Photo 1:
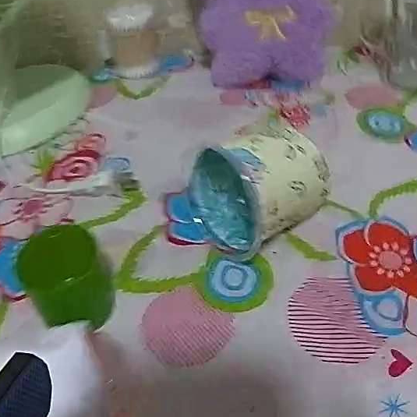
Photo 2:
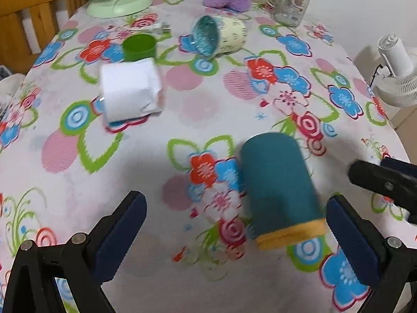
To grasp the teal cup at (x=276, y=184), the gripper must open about 6.2 centimeters.
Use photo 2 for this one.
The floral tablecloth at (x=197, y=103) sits 28.0 centimeters from the camera.
